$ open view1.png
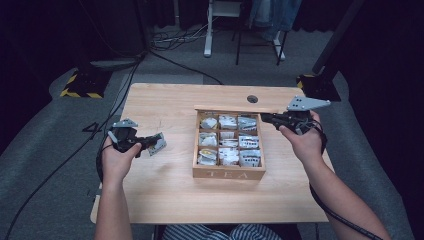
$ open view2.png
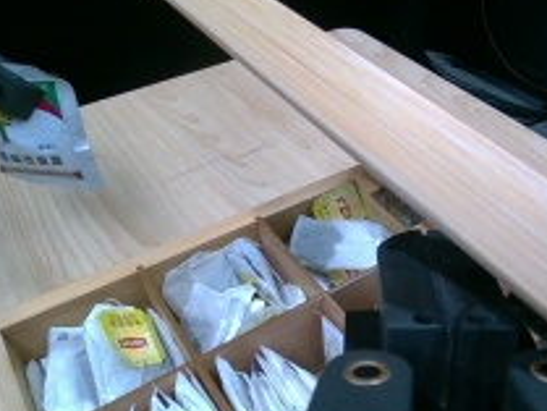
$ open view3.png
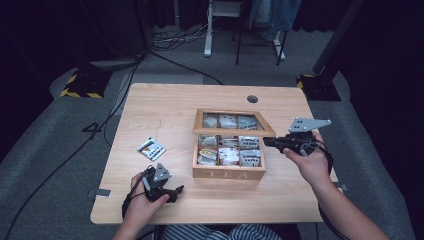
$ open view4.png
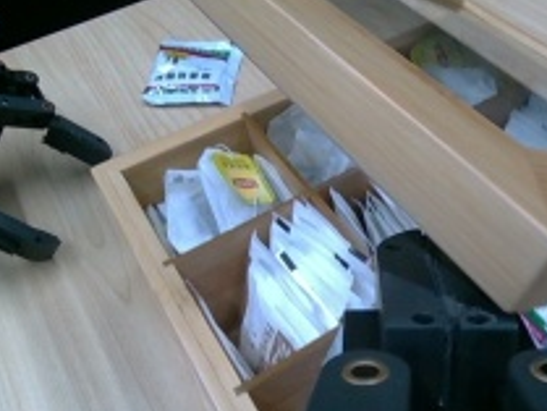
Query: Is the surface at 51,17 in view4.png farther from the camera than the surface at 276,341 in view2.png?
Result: yes
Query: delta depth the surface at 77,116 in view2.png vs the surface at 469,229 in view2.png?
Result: around 11.8 inches
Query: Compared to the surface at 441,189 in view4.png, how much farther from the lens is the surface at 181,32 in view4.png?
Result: around 17.1 inches
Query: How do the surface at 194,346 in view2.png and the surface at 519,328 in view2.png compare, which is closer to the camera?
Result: the surface at 519,328 in view2.png
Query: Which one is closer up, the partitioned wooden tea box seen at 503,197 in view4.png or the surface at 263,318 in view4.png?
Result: the partitioned wooden tea box seen at 503,197 in view4.png
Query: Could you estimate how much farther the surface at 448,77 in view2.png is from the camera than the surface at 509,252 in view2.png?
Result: around 66.4 inches
